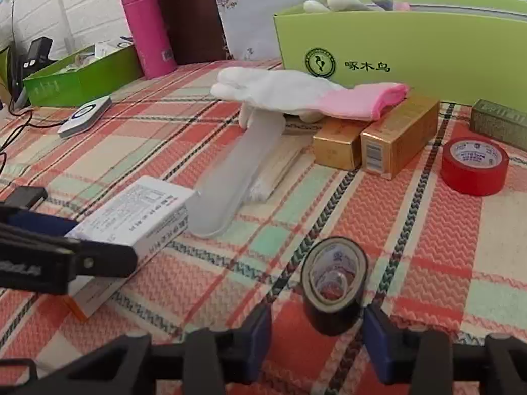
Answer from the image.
Q: For the black tape roll at (335, 267) and the brown box at (391, 141), which is farther from the camera? Format: JSON
A: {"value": "brown box"}
Q: What's your best estimate of how long the black tape roll at (335, 267) is (m)? Format: JSON
A: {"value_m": 0.045}
Q: Set the gripper width for the black tape roll at (335, 267): how wide is it (m)? Format: JSON
A: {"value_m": 0.026}
